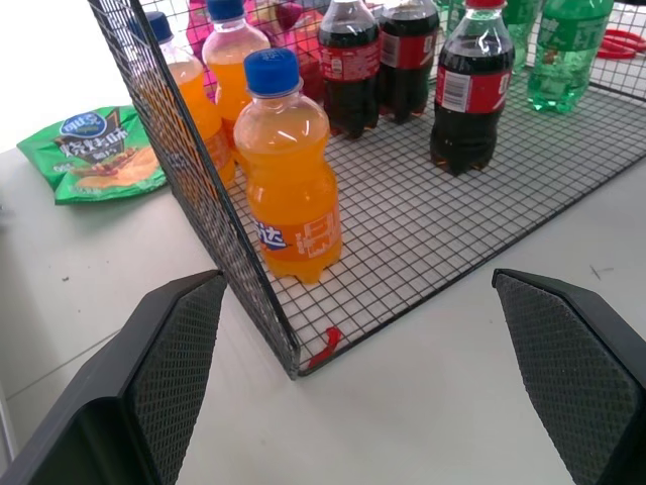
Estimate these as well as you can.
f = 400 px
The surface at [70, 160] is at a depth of 43 cm.
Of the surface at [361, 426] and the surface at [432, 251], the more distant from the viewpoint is the surface at [432, 251].
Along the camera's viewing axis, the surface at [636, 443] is 6 cm out.
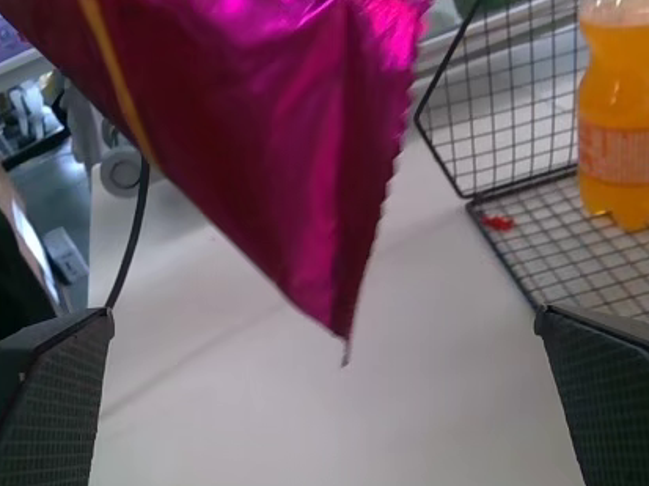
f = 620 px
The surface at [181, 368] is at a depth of 36 cm.
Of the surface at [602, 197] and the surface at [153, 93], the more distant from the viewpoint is the surface at [602, 197].
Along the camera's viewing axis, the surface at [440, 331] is 34 cm out.
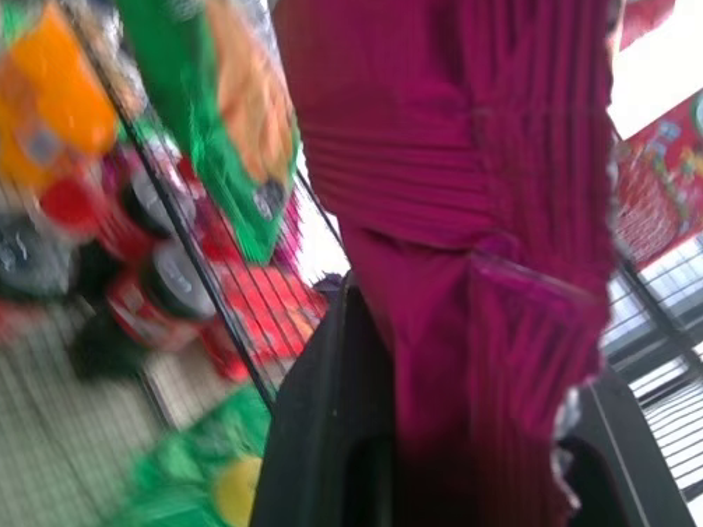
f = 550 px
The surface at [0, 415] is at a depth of 33 cm.
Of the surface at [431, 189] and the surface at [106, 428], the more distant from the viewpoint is the surface at [106, 428].
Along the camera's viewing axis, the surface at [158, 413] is 42 cm out.
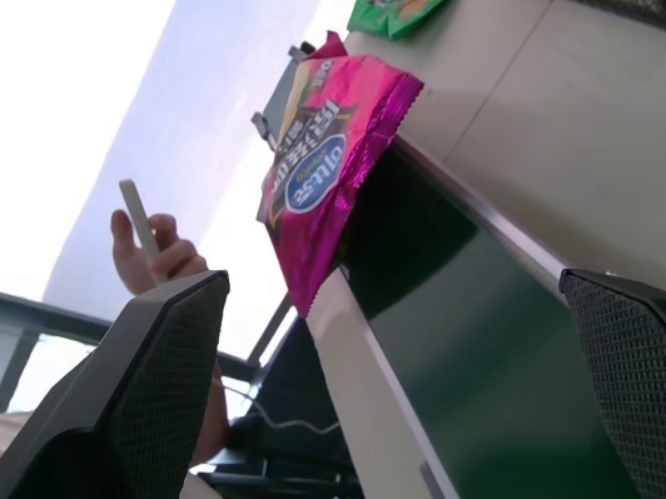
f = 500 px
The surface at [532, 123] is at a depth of 33 cm.
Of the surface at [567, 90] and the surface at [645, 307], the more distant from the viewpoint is the surface at [567, 90].
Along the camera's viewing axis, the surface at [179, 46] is 87 cm out.
